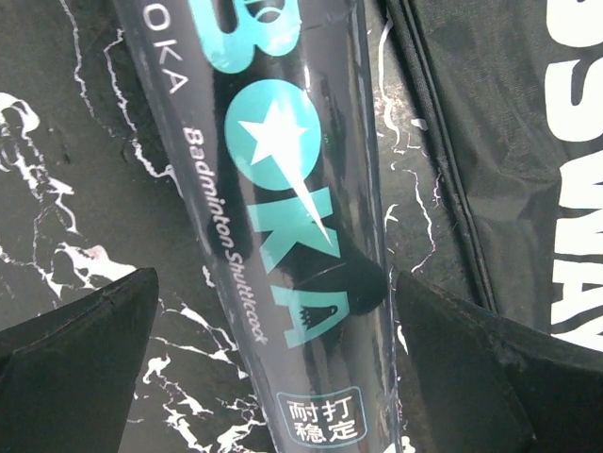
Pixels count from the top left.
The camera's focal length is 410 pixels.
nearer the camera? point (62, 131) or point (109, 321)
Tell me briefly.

It's point (109, 321).

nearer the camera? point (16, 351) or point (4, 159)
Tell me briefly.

It's point (16, 351).

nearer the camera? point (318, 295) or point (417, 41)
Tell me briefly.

It's point (318, 295).

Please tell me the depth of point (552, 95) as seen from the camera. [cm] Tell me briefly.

That's 17.9 cm.

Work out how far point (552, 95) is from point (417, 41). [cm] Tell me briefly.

Around 6.8 cm.

